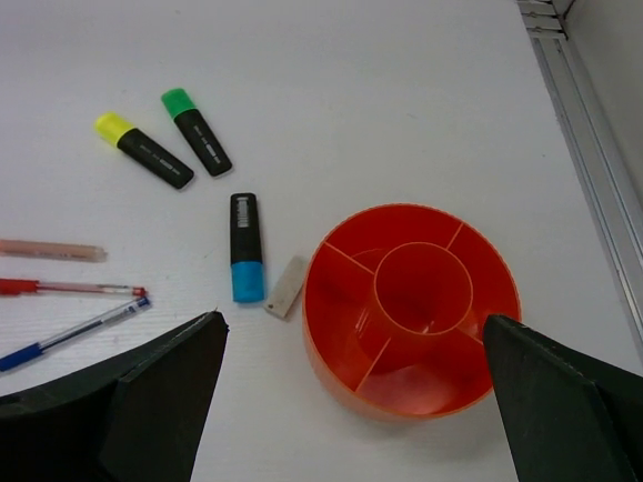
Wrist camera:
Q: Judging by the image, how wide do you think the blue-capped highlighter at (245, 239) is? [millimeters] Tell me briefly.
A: Edge to edge, the blue-capped highlighter at (245, 239) spans 25 millimetres.
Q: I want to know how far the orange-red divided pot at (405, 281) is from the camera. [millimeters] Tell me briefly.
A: From the viewpoint of this photo, the orange-red divided pot at (405, 281) is 324 millimetres away.
